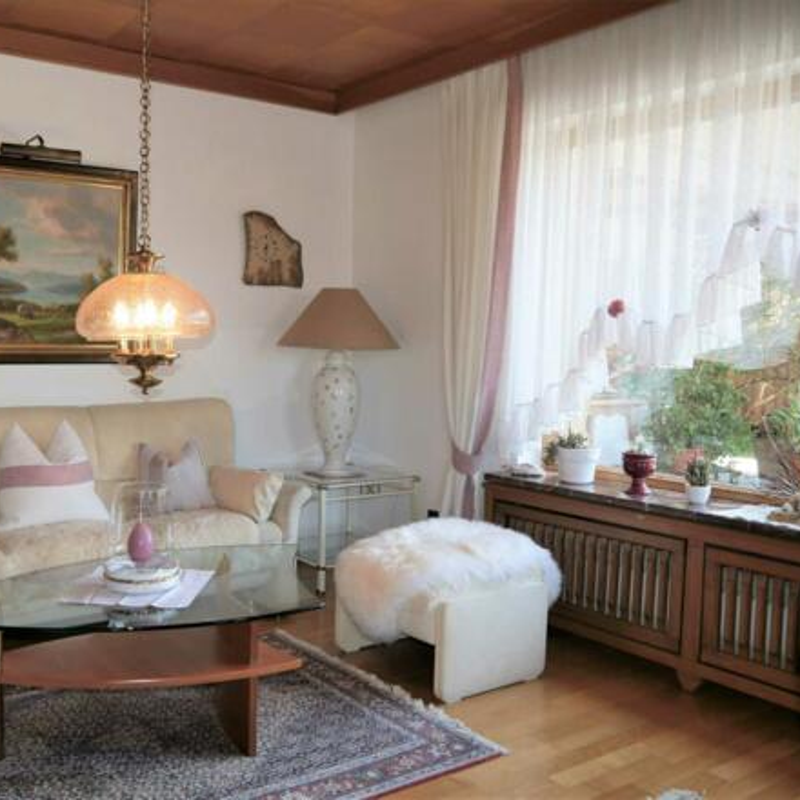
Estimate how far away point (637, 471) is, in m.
3.095
